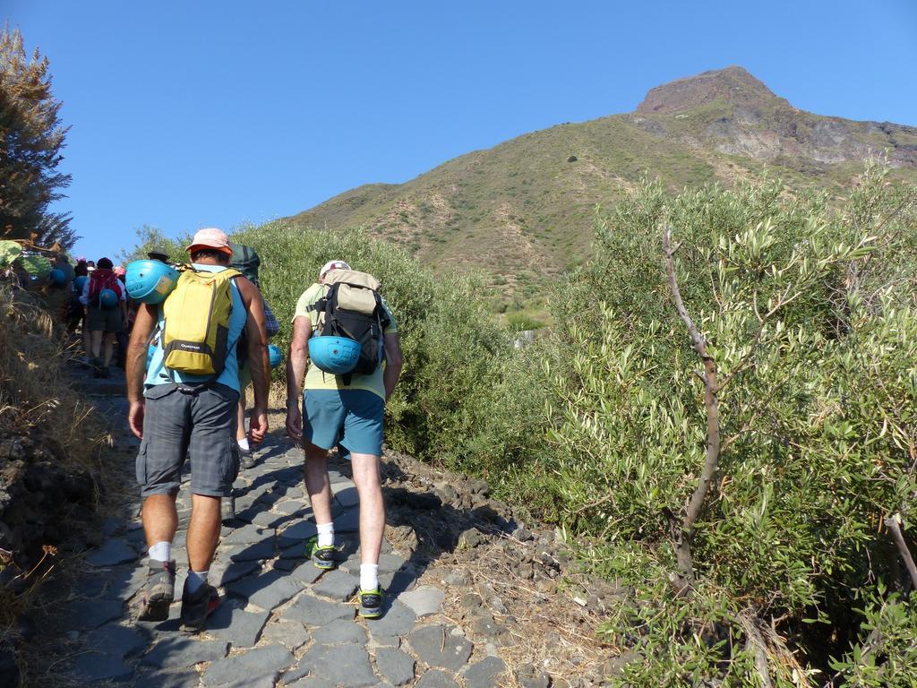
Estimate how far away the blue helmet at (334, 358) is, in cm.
364.1
